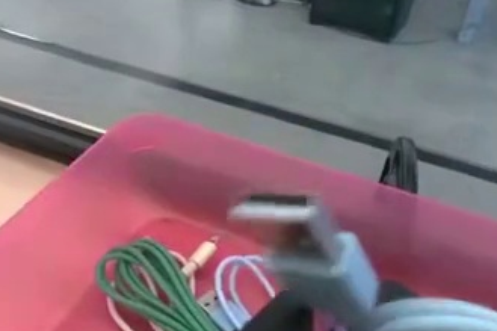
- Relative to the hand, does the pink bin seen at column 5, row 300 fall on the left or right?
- Left
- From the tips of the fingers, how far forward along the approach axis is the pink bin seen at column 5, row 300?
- 0.084 m
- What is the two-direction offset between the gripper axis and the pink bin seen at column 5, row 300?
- 0.135 m left and 0.050 m down
